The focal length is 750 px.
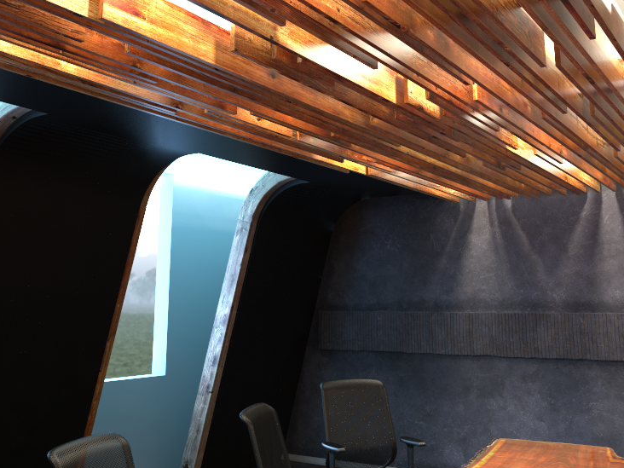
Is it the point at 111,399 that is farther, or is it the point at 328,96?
the point at 111,399

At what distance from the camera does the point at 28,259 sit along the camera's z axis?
5644mm

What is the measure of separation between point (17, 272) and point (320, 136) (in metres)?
2.51

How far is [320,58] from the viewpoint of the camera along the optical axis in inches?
137

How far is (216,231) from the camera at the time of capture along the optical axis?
9.26 metres

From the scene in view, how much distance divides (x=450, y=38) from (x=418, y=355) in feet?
18.5

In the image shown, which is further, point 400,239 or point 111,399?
point 400,239

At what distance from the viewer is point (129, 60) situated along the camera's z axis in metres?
3.46

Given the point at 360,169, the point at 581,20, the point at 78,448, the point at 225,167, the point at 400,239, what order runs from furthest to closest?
the point at 225,167 → the point at 400,239 → the point at 360,169 → the point at 78,448 → the point at 581,20

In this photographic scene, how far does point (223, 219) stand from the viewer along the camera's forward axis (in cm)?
940

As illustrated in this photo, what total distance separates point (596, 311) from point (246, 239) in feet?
11.7

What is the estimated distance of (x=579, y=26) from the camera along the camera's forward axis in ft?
10.5

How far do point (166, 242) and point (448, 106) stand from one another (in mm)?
5025

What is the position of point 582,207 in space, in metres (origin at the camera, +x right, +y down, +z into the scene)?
(2.77, -0.28, 7.73)

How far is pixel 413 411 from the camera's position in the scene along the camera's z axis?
8.56 metres

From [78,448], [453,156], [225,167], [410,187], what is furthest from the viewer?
[225,167]

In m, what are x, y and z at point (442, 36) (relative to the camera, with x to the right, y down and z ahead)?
(0.60, -0.90, 3.34)

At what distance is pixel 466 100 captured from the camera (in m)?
4.17

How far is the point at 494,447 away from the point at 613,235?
2.98 meters

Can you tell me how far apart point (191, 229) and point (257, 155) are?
112 inches

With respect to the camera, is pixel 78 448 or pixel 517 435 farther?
pixel 517 435

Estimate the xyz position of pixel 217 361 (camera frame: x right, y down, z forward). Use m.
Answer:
(-0.98, 1.30, 7.96)

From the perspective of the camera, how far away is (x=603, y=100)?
434 centimetres
